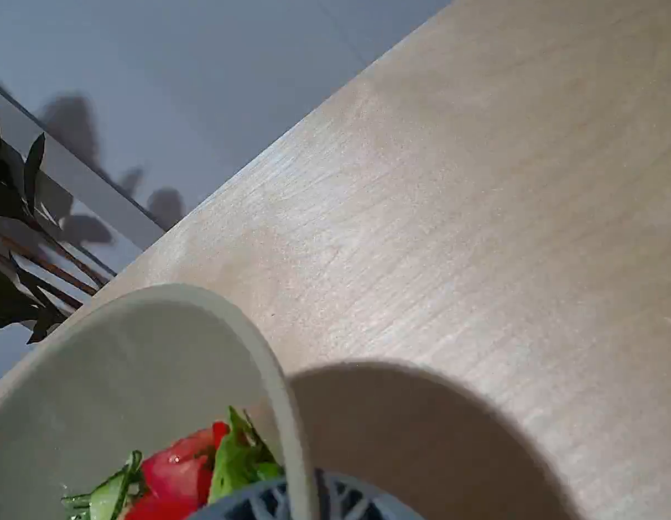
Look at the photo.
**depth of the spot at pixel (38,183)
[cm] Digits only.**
134.8

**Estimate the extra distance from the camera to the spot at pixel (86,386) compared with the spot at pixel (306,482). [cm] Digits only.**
9.6

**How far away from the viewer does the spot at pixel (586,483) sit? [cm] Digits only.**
14.5

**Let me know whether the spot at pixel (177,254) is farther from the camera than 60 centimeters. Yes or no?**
no

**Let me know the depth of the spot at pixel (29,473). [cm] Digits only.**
19.6

